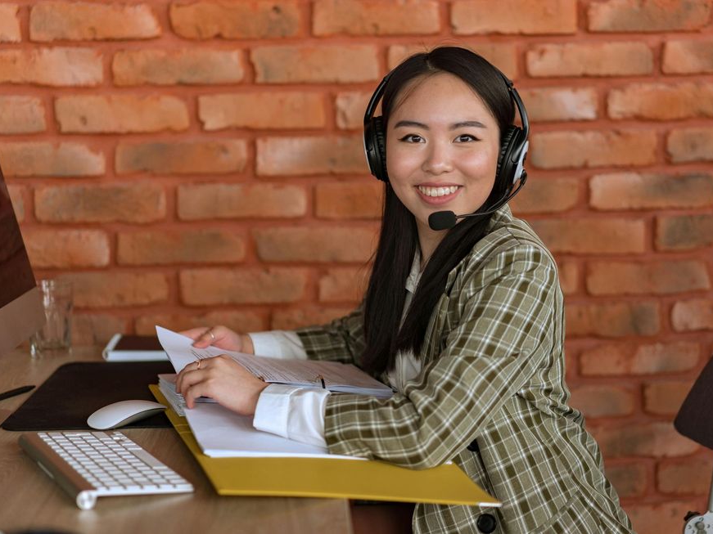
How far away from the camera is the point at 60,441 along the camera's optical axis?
3.43ft

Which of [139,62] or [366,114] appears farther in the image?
[139,62]

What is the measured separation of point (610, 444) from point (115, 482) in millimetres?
1293

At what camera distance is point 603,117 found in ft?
6.02

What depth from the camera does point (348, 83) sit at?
1.80m

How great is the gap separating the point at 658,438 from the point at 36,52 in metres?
1.54

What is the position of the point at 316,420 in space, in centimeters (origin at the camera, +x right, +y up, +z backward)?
(-5, -18, -105)

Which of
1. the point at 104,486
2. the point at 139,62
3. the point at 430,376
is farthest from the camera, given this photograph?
the point at 139,62

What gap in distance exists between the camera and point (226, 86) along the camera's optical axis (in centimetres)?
181

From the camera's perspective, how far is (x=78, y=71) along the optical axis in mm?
1794

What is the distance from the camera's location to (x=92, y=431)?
1.13m

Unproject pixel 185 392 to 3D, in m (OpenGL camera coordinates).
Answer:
(-0.22, -0.16, -1.12)

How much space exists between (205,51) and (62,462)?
1051 mm

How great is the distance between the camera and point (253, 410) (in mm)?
1077

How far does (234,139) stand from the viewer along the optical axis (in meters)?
1.82

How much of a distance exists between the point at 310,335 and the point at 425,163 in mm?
429

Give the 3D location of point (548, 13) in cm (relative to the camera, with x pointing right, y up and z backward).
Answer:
(39, 52, -180)

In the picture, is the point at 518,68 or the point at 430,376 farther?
the point at 518,68

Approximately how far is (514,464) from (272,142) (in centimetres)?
92

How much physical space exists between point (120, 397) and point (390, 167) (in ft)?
1.75

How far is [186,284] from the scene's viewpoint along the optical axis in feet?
6.11

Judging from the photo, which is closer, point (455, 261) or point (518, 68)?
point (455, 261)

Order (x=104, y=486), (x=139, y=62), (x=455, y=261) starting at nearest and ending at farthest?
(x=104, y=486)
(x=455, y=261)
(x=139, y=62)
